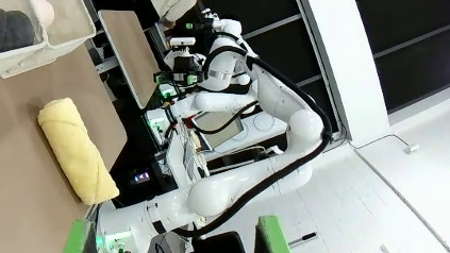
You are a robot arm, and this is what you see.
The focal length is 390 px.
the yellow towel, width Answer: about 0.074 metres
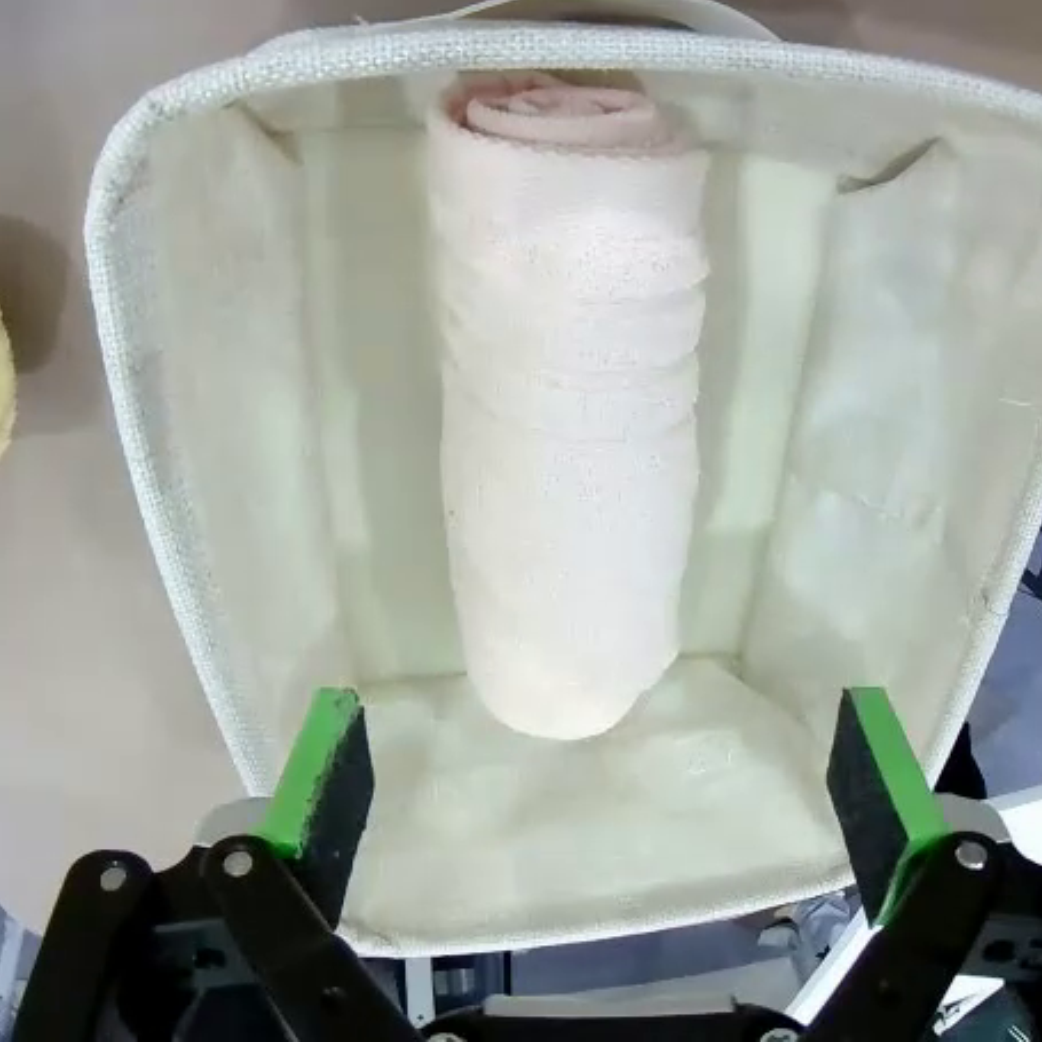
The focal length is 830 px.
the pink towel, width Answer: about 0.067 metres
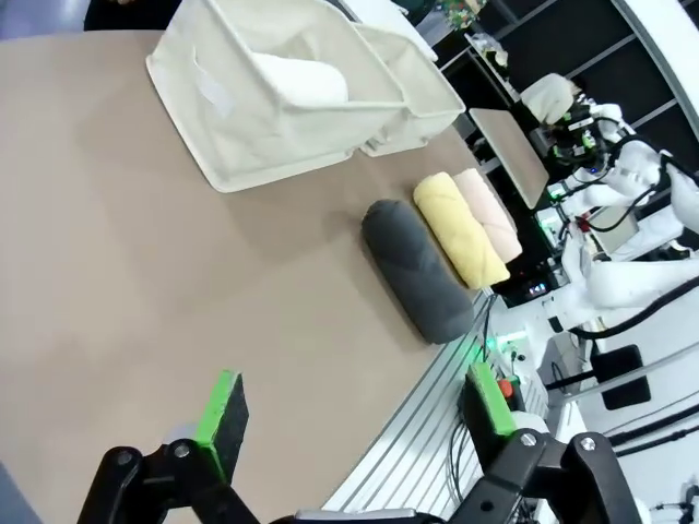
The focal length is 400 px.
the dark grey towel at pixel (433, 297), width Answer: about 0.079 metres
